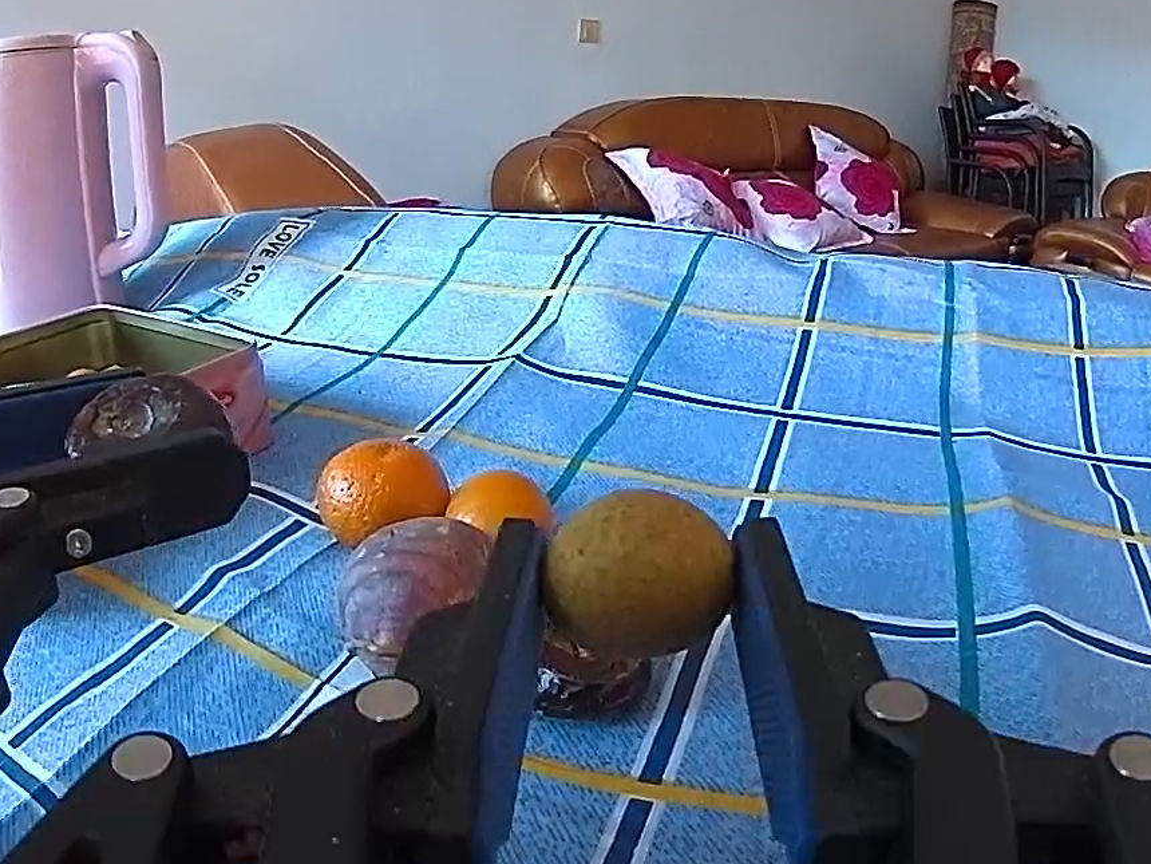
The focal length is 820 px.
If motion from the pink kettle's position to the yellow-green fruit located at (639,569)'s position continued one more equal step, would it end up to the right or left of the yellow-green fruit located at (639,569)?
Right.
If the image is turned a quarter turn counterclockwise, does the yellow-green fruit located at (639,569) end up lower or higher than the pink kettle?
Higher.
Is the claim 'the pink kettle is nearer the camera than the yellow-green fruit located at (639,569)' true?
No.
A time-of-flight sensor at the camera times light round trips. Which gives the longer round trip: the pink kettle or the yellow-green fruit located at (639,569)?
The pink kettle.
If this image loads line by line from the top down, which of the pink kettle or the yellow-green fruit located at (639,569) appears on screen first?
The pink kettle.
